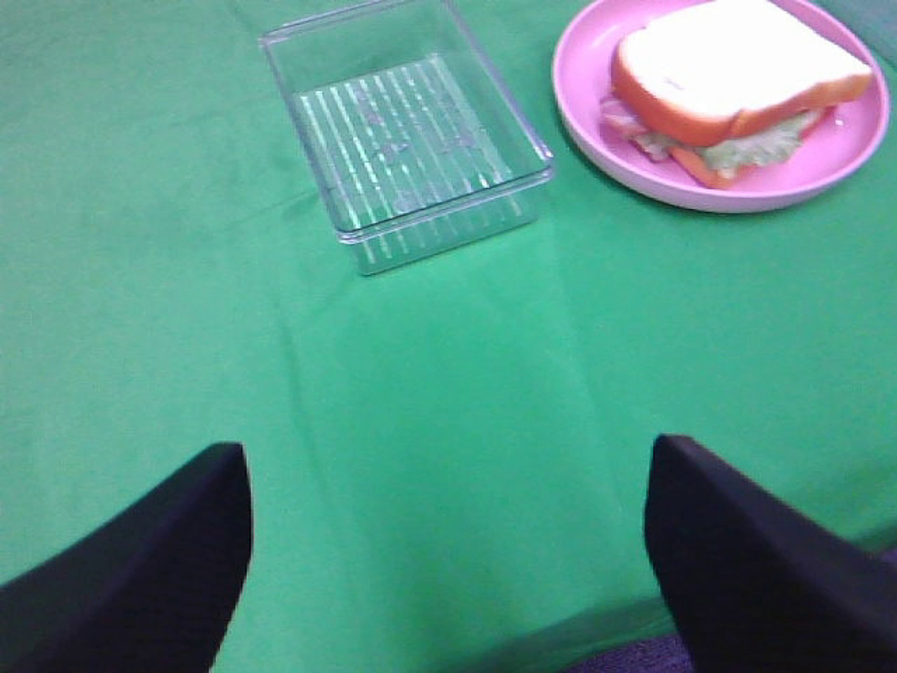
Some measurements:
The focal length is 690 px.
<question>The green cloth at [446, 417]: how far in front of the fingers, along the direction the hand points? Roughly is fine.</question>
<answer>23cm</answer>
